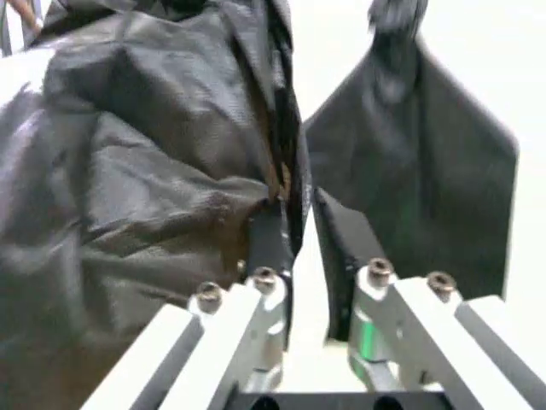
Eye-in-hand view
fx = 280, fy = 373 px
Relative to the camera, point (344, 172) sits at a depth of 42.2 cm.
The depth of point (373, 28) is 39.1 cm.
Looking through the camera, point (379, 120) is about 39.7 cm away.
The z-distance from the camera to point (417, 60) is 37.0 cm.
